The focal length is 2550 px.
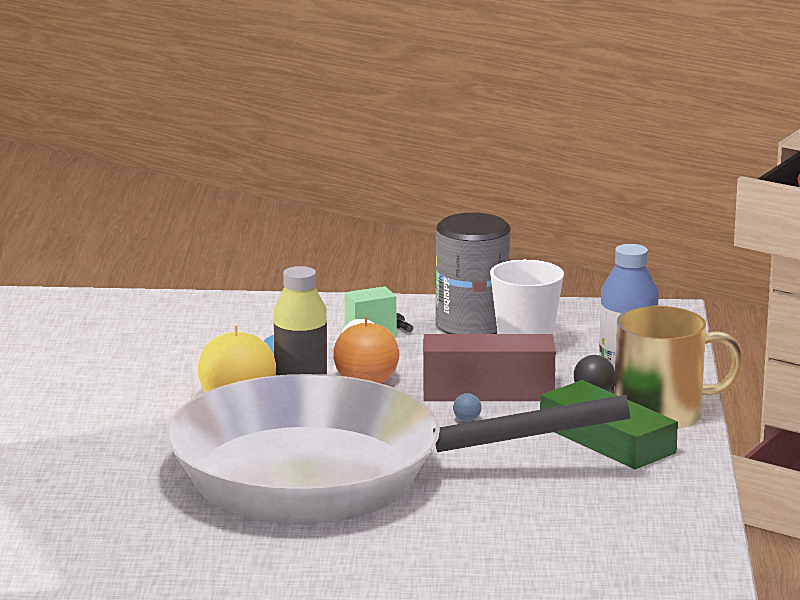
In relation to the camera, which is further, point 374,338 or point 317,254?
point 317,254

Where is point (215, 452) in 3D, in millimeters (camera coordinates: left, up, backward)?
(165, -137, -2284)

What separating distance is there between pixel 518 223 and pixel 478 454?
2958 millimetres

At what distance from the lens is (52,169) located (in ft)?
18.82

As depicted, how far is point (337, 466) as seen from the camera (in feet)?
7.41

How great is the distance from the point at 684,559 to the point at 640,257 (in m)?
0.38

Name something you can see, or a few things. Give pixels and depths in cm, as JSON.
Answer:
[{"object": "mug", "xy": [668, 361], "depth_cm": 231.5}, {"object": "can", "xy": [468, 271], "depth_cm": 251.2}]

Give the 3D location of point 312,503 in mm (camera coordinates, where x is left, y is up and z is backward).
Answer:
(74, -171, -2140)

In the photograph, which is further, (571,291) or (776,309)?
(571,291)

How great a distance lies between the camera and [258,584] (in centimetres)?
206.1

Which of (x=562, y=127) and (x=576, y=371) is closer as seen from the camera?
(x=576, y=371)

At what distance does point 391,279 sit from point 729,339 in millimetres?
2780

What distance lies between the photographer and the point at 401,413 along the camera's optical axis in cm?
230.0

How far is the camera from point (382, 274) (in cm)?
513.7

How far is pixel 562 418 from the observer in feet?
7.29

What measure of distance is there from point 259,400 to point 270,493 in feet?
0.69

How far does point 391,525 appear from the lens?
2160 millimetres

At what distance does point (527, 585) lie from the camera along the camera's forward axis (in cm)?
206.1
